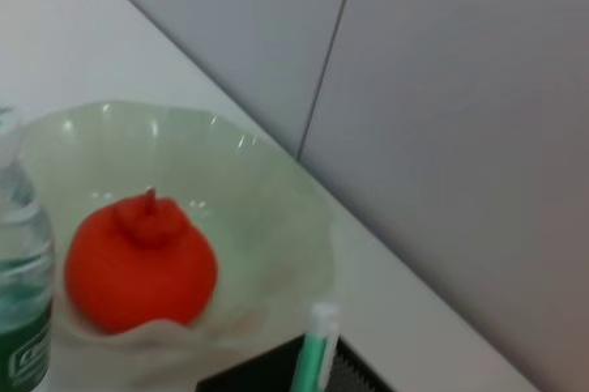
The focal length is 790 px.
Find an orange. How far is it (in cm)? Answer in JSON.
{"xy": [140, 269], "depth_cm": 43.6}
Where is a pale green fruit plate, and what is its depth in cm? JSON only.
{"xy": [293, 222], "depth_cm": 51.1}
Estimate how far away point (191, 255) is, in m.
0.443
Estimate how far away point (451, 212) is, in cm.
51.7
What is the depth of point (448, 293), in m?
0.538
